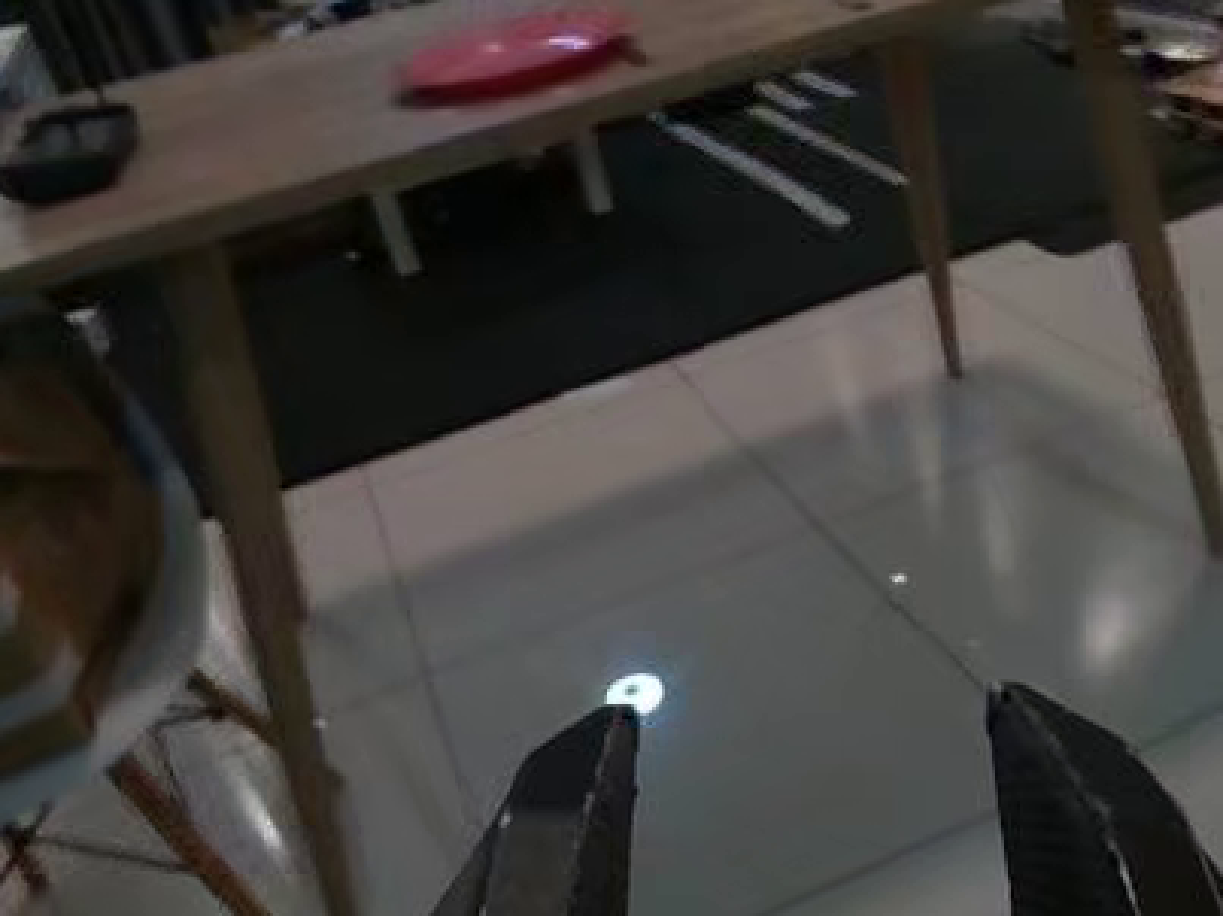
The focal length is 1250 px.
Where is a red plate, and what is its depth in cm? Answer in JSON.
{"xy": [517, 53], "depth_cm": 99.2}
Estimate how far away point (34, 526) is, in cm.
84.6
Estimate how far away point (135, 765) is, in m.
0.984
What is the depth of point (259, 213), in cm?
85.4
